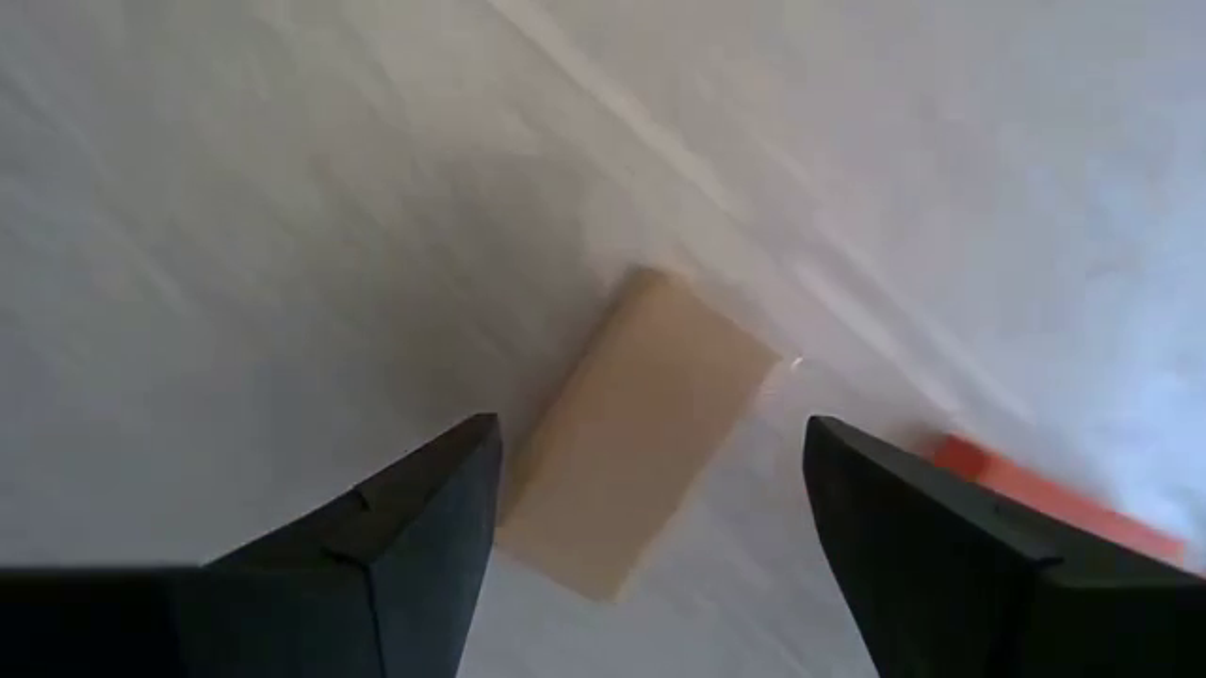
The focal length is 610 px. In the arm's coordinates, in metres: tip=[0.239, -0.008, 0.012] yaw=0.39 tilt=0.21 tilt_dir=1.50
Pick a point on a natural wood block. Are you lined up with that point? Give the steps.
Natural wood block: pixel (654, 396)
Where the gripper would land: (650, 423)
Error right in the picture ≈ 0.001 m
Error up in the picture ≈ 0.005 m
Picture right, in the arm's axes = (cos(yaw), sin(yaw)) = (cos(0.39), sin(0.39)) = (0.925, 0.380)
Picture up, in the arm's axes = (-sin(yaw), cos(yaw)) = (-0.380, 0.925)
Move = error right · picture right + error up · picture up = 0.001 · (0.925, 0.380) + 0.005 · (-0.380, 0.925) = (-0.001, 0.005) m
Target = tip + move = (0.239, -0.008) + (-0.001, 0.005) = (0.238, -0.003) m
Length of the move = √((-0.001)² + 0.005²) = 0.005 m
Lined up (within 0.02 m)? 0.005 < 0.02, so yes
